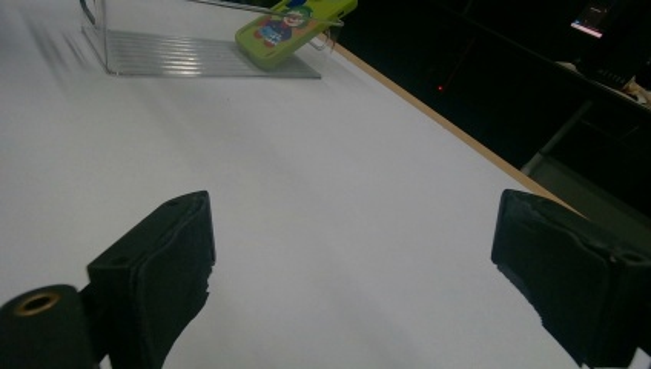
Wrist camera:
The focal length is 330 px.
How far would I have to move to get from the surface at (446,56) to the surface at (424,108) in a straight line? -> 148.9 cm.
How far would I have to move to get from the phone near (297,23) to the surface at (599,239) in a straight line? -> 37.5 cm.
How far would I have to move to get from the surface at (297,272) to the surface at (82,172) in a straight line? -> 14.0 cm.
How far would I have to move to get from the surface at (240,289) to the surface at (338,305) in a straight line? -> 5.5 cm.
Give the range difference of the phone near (297,23) relative to the surface at (82,172). -> 18.3 cm.
How much more distant than the surface at (338,305) is the surface at (424,108)? -> 37.7 cm.
